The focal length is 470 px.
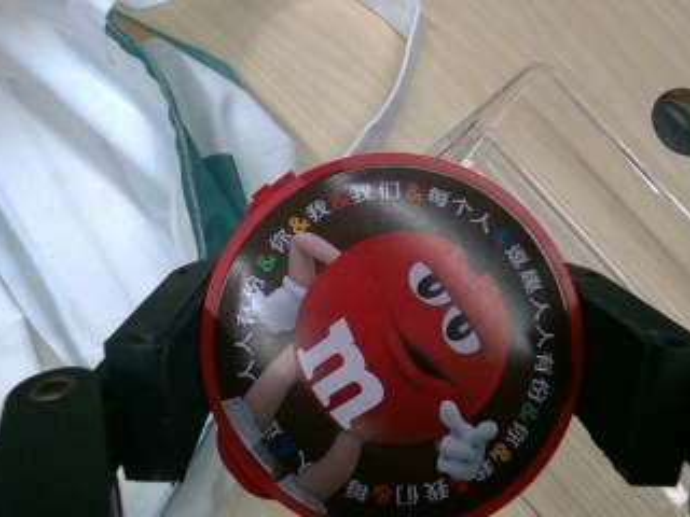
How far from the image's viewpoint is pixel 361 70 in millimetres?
310

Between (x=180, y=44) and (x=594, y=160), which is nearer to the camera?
(x=180, y=44)

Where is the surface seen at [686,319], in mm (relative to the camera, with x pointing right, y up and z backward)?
(218, -39, -300)

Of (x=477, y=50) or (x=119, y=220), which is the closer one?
(x=119, y=220)

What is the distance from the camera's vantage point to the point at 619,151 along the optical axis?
12.37 inches

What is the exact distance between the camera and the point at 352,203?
2.68 inches

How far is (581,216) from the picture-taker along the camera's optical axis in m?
0.30

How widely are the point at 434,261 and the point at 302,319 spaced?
0.02 metres

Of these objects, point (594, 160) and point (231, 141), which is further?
point (594, 160)

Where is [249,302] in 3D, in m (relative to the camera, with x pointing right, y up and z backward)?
(-0.014, -0.006, -0.067)

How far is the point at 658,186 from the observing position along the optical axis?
12.23 inches

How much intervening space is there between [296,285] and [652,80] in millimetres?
361

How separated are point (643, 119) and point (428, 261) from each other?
0.33m

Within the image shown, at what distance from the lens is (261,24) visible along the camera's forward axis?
30.9cm

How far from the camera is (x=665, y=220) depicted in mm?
309

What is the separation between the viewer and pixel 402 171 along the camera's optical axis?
0.07 meters

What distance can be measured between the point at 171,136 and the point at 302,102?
0.10 m

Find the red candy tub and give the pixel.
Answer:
(393,341)
